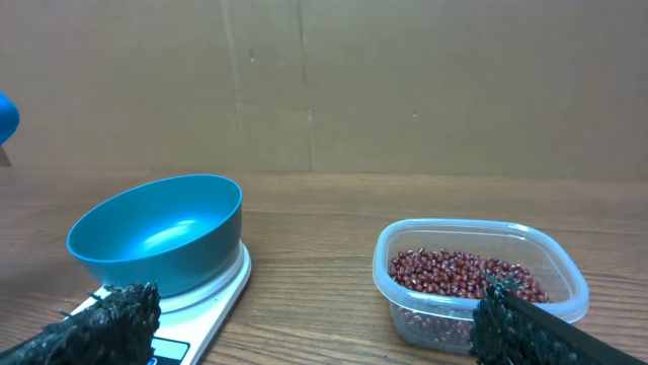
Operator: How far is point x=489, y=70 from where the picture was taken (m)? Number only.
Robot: 0.521
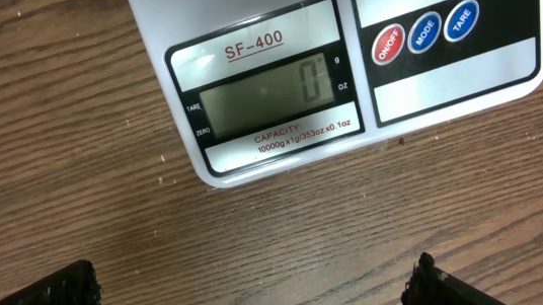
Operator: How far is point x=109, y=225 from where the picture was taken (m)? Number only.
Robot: 0.159
